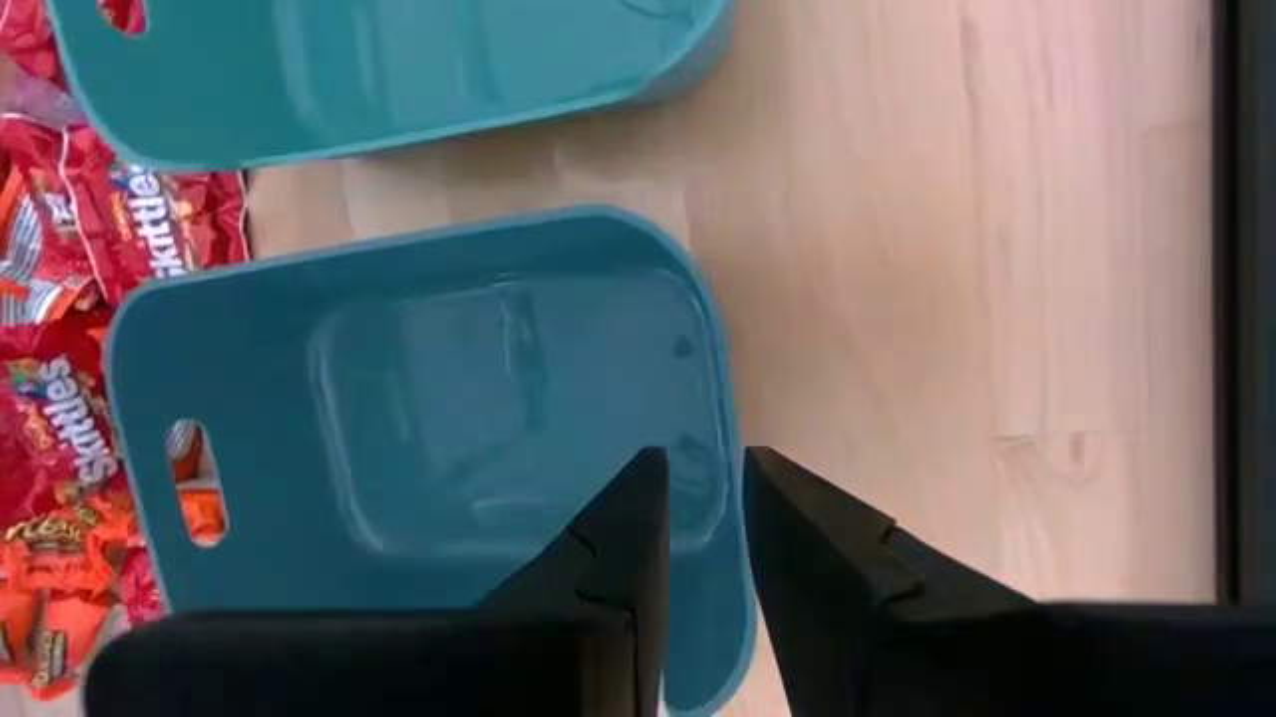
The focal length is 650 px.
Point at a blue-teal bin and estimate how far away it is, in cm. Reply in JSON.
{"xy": [254, 82], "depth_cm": 23.7}
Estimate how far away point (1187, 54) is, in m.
0.19
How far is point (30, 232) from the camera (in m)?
0.28
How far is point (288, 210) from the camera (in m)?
0.27
